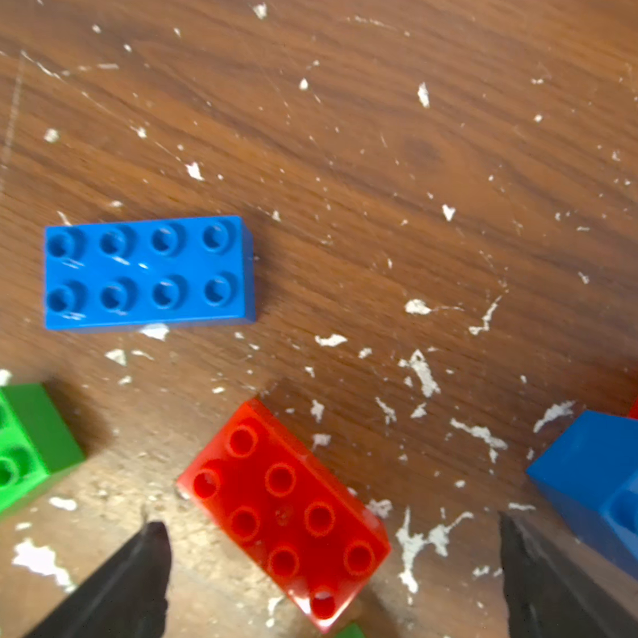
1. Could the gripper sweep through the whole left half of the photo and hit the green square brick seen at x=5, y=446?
yes
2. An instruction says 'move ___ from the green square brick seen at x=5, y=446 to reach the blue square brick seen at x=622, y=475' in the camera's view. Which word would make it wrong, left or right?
left
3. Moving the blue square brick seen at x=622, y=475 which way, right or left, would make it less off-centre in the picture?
left
